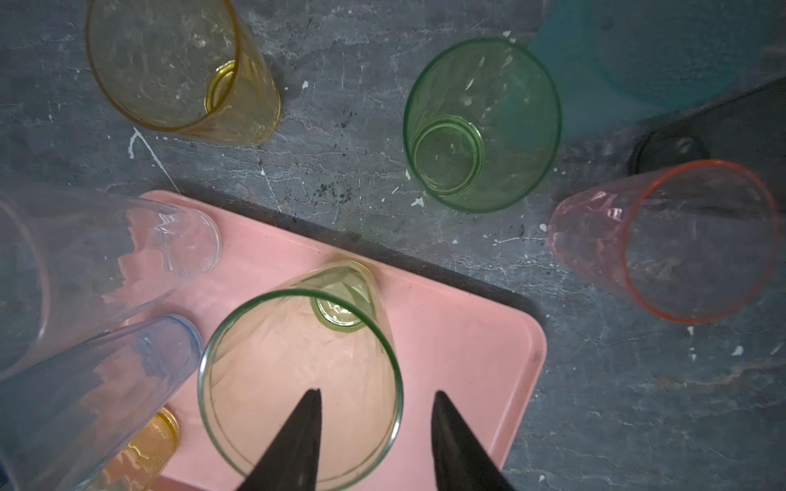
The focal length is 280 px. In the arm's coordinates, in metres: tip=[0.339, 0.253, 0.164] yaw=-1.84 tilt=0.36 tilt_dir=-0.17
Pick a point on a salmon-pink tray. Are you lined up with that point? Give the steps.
Salmon-pink tray: at (470, 345)
Spot straight below the gripper: (379, 286)
Gap right in the picture ≈ 0.083 m
Gap up in the picture ≈ -0.051 m
Picture right, in the arm's axes = (cos(yaw), sin(yaw)) = (cos(-1.84), sin(-1.84)) = (-0.266, -0.964)
Picture up, in the arm's axes = (-sin(yaw), cos(yaw)) = (0.964, -0.266)
Move = gap right · picture right + gap up · picture up = 0.083 · (-0.266, -0.964) + (-0.051) · (0.964, -0.266) = (-0.071, -0.066) m
New position = tip + move = (0.339, 0.253) + (-0.071, -0.066) = (0.268, 0.187) m
Distance to move = √((-0.071)² + (-0.066)²) = 0.097 m
Lined up (within 0.02 m)? 0.097 ≥ 0.02, so no
